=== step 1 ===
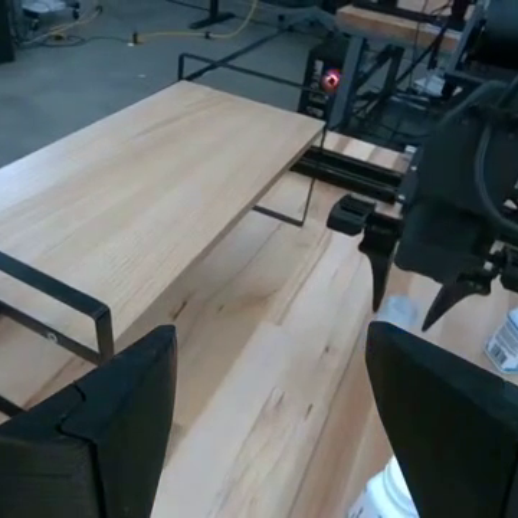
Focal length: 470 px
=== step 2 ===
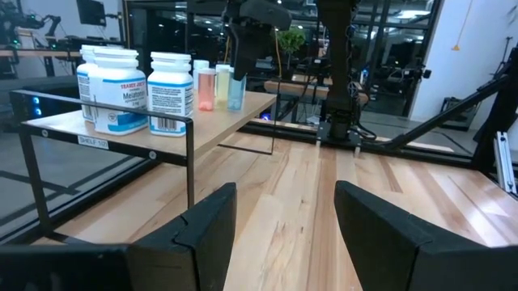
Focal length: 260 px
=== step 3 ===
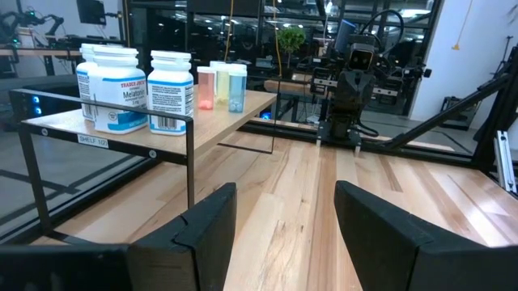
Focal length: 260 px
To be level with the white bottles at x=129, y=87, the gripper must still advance 0.167 m.
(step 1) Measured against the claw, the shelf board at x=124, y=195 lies left.
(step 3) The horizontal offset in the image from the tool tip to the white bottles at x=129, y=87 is 0.142 m left.
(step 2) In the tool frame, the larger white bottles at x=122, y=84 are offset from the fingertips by 0.145 m left, 0.027 m up and 0.160 m forward.
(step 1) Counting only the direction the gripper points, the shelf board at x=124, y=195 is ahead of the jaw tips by 0.282 m.
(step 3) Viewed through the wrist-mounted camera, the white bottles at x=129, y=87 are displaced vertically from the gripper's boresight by 0.023 m up.
